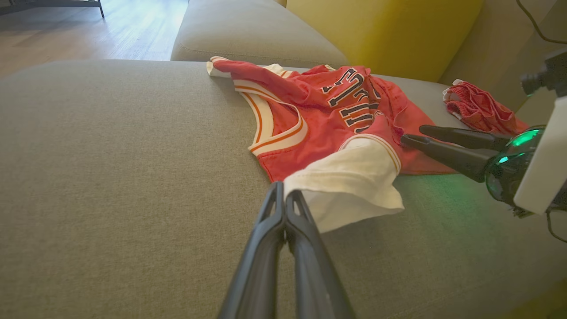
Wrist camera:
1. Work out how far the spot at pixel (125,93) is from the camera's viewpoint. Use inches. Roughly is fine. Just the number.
11
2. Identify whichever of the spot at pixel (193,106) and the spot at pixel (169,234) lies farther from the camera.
spot at pixel (193,106)
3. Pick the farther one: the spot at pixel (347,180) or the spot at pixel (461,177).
spot at pixel (461,177)
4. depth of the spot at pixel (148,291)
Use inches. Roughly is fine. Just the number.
6
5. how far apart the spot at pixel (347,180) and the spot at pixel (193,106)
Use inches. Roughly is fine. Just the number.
9
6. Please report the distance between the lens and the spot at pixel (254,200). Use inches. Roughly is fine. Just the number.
8
